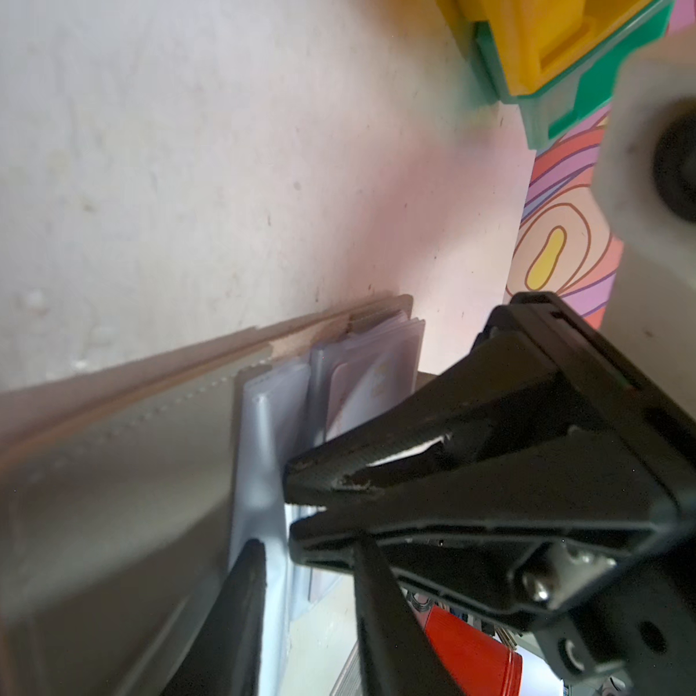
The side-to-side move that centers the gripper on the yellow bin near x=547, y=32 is 8.1 centimeters to the right.
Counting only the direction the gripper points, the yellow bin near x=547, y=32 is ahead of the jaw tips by 9.5 centimeters.
